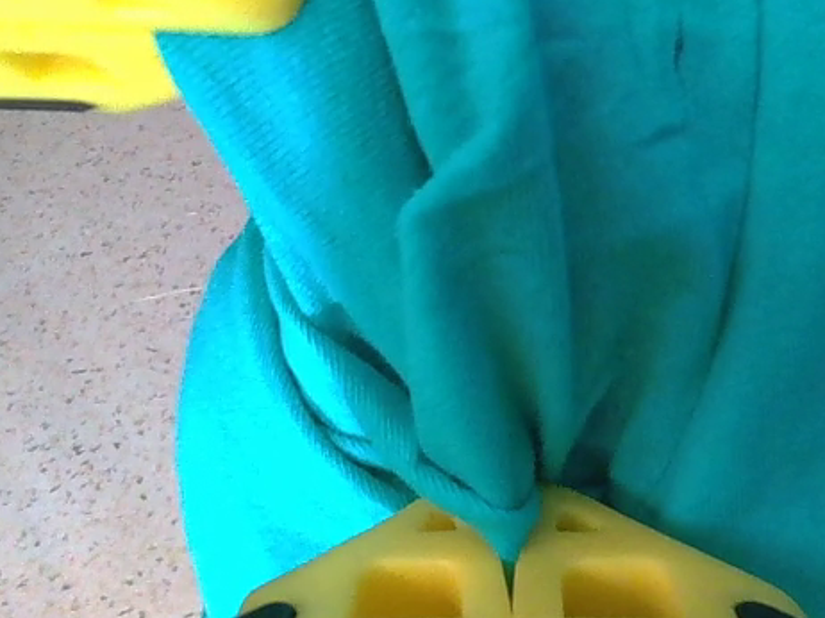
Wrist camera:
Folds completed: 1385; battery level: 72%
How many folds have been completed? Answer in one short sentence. 1385 folds have been completed.
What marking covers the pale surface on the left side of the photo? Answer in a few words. Small brownish speckles
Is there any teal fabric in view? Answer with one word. Yes
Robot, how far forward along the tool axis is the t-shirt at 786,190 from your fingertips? Roughly 2.3 cm.
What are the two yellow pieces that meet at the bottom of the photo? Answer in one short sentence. They are the jaws of a gripper.
